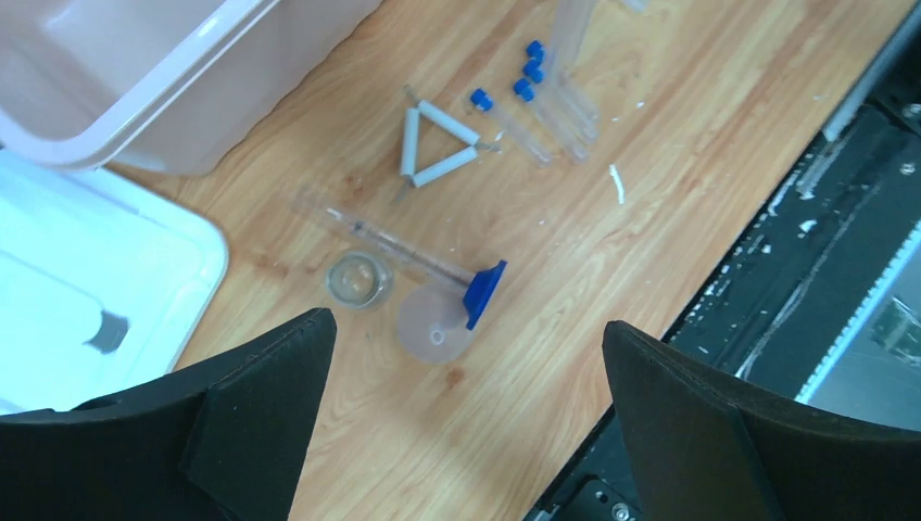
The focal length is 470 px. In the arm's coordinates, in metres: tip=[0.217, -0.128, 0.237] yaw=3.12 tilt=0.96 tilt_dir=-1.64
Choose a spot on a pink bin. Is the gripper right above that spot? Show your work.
Pink bin: at (164, 98)
Spot straight below the gripper: (449, 313)
Gap right in the image ≈ -0.144 m
Gap up in the image ≈ 0.103 m
Image right, in the arm's axes = (cos(yaw), sin(yaw)) = (cos(3.12), sin(3.12)) = (-1.000, 0.022)
Image up, in the arm's axes = (-sin(yaw), cos(yaw)) = (-0.022, -1.000)
Move = gap right × image right + gap up × image up = -0.144 × (-1.000, 0.022) + 0.103 × (-0.022, -1.000) = (0.142, -0.106) m
Target = tip + move = (0.217, -0.128) + (0.142, -0.106) = (0.359, -0.234) m
Length of the move = √(0.142² + (-0.106)²) = 0.177 m
Lined up (within 0.02 m)? 0.177 ≥ 0.02, so no
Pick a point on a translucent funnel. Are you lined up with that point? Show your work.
Translucent funnel: at (432, 327)
Spot straight below the gripper: (449, 313)
Gap right in the image ≈ -0.013 m
Gap up in the image ≈ -0.012 m
Image right, in the arm's axes = (cos(yaw), sin(yaw)) = (cos(3.12), sin(3.12)) = (-1.000, 0.022)
Image up, in the arm's axes = (-sin(yaw), cos(yaw)) = (-0.022, -1.000)
Move = gap right × image right + gap up × image up = -0.013 × (-1.000, 0.022) + (-0.012) × (-0.022, -1.000) = (0.013, 0.012) m
Target = tip + move = (0.217, -0.128) + (0.013, 0.012) = (0.230, -0.116) m
Length of the move = √(0.013² + 0.012²) = 0.018 m
Lined up (within 0.02 m)? 0.018 < 0.02, so yes
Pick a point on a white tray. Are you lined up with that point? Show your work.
White tray: at (99, 262)
Spot straight below the gripper: (449, 313)
Gap right in the image ≈ -0.265 m
Gap up in the image ≈ 0.033 m
Image right, in the arm's axes = (cos(yaw), sin(yaw)) = (cos(3.12), sin(3.12)) = (-1.000, 0.022)
Image up, in the arm's axes = (-sin(yaw), cos(yaw)) = (-0.022, -1.000)
Move = gap right × image right + gap up × image up = -0.265 × (-1.000, 0.022) + 0.033 × (-0.022, -1.000) = (0.264, -0.039) m
Target = tip + move = (0.217, -0.128) + (0.264, -0.039) = (0.481, -0.167) m
Length of the move = √(0.264² + (-0.039)²) = 0.267 m
Lined up (within 0.02 m)? 0.267 ≥ 0.02, so no
